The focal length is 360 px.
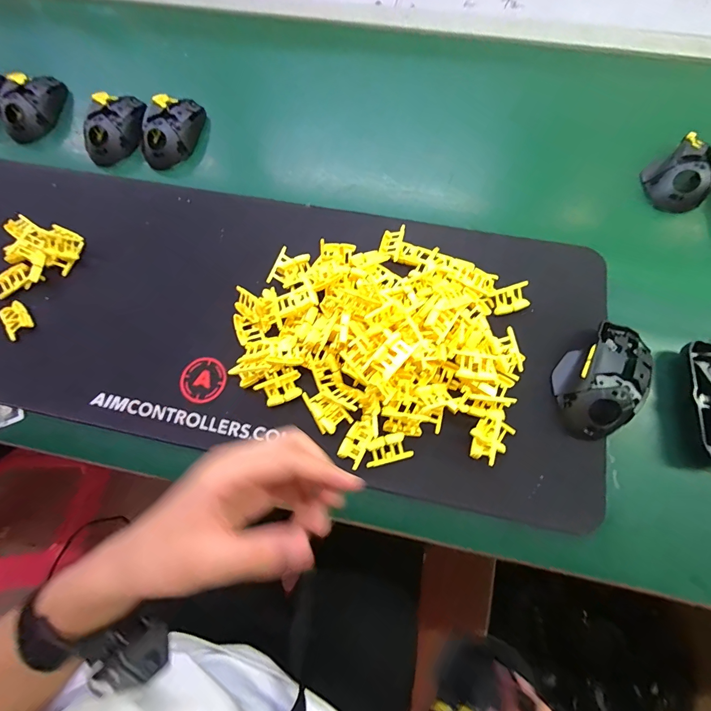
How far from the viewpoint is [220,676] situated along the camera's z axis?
35.3cm

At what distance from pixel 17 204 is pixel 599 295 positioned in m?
0.709

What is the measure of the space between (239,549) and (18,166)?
23.00 inches

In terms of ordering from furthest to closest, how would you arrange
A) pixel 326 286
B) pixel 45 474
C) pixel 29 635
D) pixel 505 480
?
pixel 45 474
pixel 326 286
pixel 505 480
pixel 29 635

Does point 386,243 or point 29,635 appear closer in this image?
point 29,635

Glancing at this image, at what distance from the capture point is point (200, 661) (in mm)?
358

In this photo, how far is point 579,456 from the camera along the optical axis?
0.334 metres

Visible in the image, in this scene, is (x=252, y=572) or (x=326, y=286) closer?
(x=252, y=572)

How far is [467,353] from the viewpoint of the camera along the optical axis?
33.7 centimetres

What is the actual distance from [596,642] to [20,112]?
1309 mm

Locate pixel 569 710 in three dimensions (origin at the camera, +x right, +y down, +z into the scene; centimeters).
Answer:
(42.9, 70.6, 72.2)

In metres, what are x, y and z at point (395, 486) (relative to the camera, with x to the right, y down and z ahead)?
(0.039, 0.124, 0.342)

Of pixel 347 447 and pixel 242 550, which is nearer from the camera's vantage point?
pixel 242 550

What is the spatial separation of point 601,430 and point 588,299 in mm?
139

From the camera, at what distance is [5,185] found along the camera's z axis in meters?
0.468

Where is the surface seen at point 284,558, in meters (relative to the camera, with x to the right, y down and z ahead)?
(-0.037, 0.108, 0.196)

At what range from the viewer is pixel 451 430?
348 mm

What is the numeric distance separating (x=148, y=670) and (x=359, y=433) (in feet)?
0.731

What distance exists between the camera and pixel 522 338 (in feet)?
1.217

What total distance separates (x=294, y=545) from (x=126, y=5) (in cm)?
96.5

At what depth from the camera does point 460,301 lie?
36.0 cm

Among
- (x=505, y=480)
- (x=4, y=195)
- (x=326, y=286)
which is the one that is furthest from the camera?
(x=4, y=195)

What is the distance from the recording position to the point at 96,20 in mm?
664
